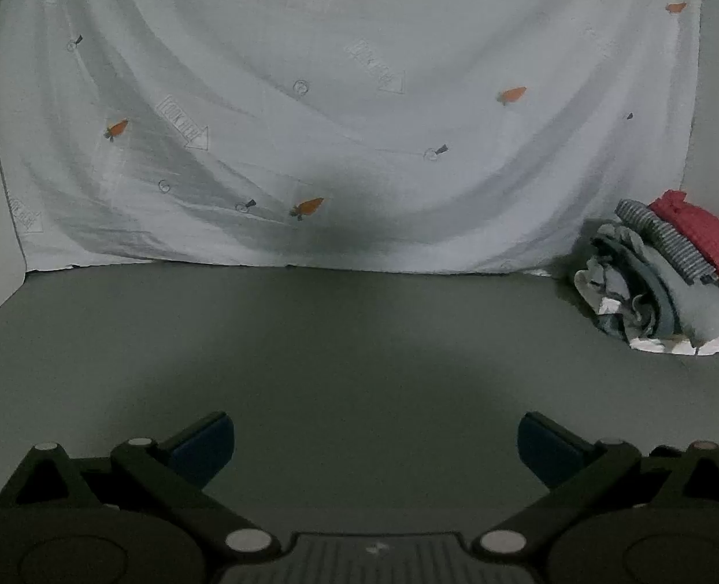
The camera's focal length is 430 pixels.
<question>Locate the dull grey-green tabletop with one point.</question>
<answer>(365,344)</answer>
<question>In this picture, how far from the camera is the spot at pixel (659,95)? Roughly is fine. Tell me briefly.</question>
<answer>Somewhere near 732 mm.</answer>
